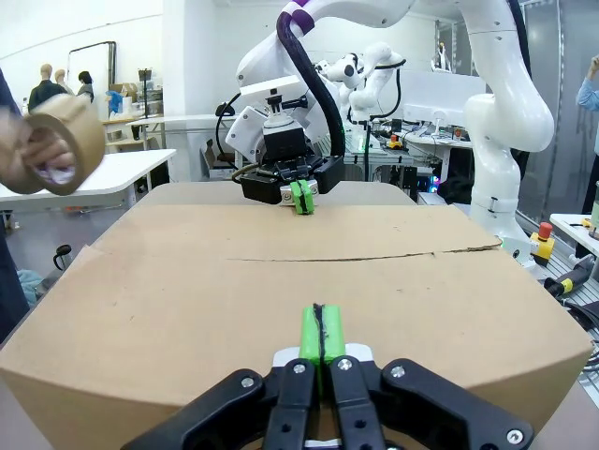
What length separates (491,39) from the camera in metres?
0.483

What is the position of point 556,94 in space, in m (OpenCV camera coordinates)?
(2.699, -1.414, 2.593)

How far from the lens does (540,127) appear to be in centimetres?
51.1

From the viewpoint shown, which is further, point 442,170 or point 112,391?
point 442,170

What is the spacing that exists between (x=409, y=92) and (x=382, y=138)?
0.465m

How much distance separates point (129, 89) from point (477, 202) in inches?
220.83

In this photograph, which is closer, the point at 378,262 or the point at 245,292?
the point at 245,292

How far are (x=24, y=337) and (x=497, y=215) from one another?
78.5 centimetres

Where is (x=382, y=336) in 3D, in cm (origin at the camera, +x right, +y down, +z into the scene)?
(4.1, 5.2, 15.8)

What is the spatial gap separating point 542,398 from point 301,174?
0.301m

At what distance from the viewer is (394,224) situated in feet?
1.031

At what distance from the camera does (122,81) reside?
4988mm

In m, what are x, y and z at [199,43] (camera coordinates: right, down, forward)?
(-1.275, -2.409, 3.814)

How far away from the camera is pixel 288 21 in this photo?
17.26 inches

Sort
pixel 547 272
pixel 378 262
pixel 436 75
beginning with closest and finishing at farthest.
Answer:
1. pixel 378 262
2. pixel 547 272
3. pixel 436 75

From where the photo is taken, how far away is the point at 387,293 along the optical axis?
207 mm

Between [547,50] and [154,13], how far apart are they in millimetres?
5754

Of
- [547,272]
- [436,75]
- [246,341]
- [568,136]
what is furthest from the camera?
[568,136]

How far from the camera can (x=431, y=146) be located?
225.6cm

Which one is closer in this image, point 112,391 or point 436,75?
point 112,391

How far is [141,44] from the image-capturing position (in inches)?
187.83

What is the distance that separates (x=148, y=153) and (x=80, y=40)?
5497mm

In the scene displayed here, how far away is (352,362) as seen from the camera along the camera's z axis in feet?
0.338
